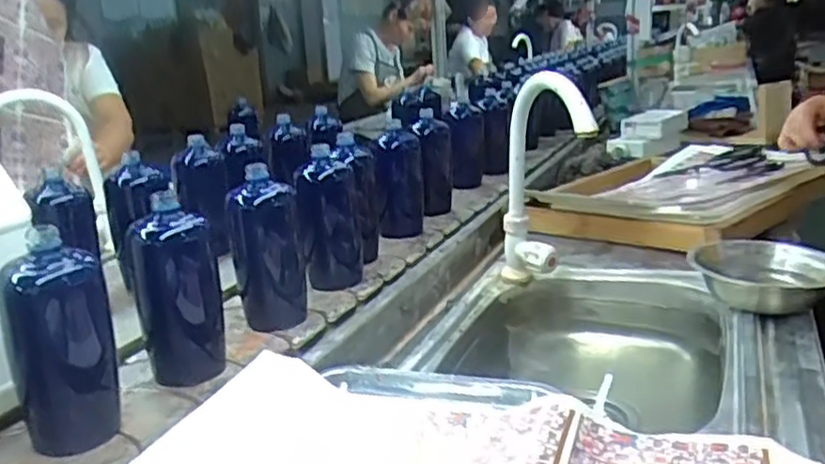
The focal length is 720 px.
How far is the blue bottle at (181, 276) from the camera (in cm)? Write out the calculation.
Edge pixels: (160, 191), (193, 386)
Actual span ~ 20.3 cm
Span in the image = sqrt((193 - 160)**2 + (386 - 191)**2) = 198 px
Depth = focal length * actual span / span in the image = 720 * 20.3 / 198 = 73.8 cm
